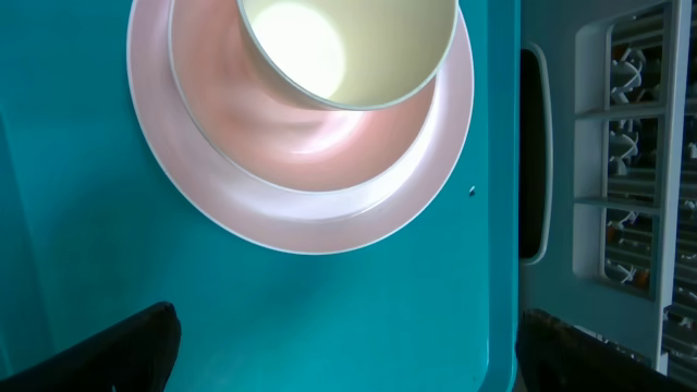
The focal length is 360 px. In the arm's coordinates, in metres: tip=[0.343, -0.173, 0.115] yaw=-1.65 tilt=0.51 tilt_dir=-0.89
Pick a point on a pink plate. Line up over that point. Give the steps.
Pink plate: at (313, 150)
Going straight down, the gripper lands at: (276, 240)
Gap right in the picture ≈ 0.023 m
Gap up in the picture ≈ 0.048 m
Picture right, in the arm's axes = (cos(yaw), sin(yaw)) = (cos(-1.65), sin(-1.65)) = (-0.079, -0.997)
Picture up, in the arm's axes = (-sin(yaw), cos(yaw)) = (0.997, -0.079)
Move = gap right · picture right + gap up · picture up = 0.023 · (-0.079, -0.997) + 0.048 · (0.997, -0.079) = (0.046, -0.027) m
New position = tip + move = (0.343, -0.173) + (0.046, -0.027) = (0.389, -0.200) m
Length of the move = √(0.046² + (-0.027)²) = 0.053 m
Lined up before moving (within 0.02 m)? 0.053 ≥ 0.02, so no
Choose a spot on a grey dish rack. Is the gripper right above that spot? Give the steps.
Grey dish rack: at (608, 207)
Going straight down, the gripper lands at: (276, 240)
Gap right in the picture ≈ 0.191 m
Gap up in the picture ≈ 0.016 m
Picture right, in the arm's axes = (cos(yaw), sin(yaw)) = (cos(-1.65), sin(-1.65)) = (-0.079, -0.997)
Picture up, in the arm's axes = (-sin(yaw), cos(yaw)) = (0.997, -0.079)
Move = gap right · picture right + gap up · picture up = 0.191 · (-0.079, -0.997) + 0.016 · (0.997, -0.079) = (0.001, -0.192) m
New position = tip + move = (0.343, -0.173) + (0.001, -0.192) = (0.344, -0.365) m
Length of the move = √(0.001² + (-0.192)²) = 0.192 m
Lined up (within 0.02 m)? 0.192 ≥ 0.02, so no
